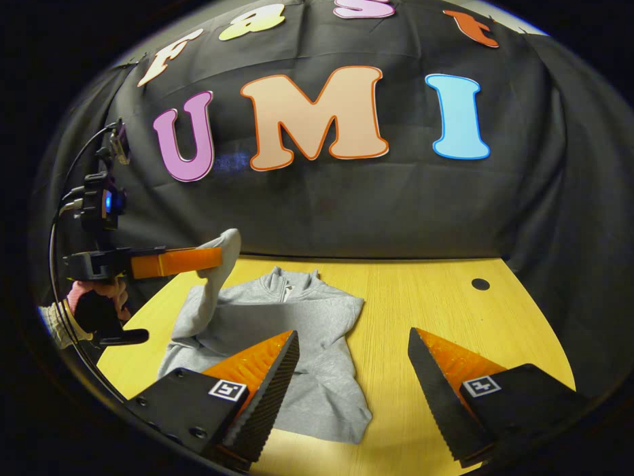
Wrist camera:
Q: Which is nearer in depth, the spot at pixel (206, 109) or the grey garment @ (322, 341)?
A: The grey garment @ (322, 341) is closest.
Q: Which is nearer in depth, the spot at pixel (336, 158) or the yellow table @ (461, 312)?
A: The yellow table @ (461, 312) is closest.
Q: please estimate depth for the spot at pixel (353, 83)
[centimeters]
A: The depth is 44.0 cm.
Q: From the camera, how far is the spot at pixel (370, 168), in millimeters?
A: Looks like 544 mm.
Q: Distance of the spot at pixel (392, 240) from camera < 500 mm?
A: No
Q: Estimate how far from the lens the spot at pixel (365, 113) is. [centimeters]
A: Approximately 47.5 cm.
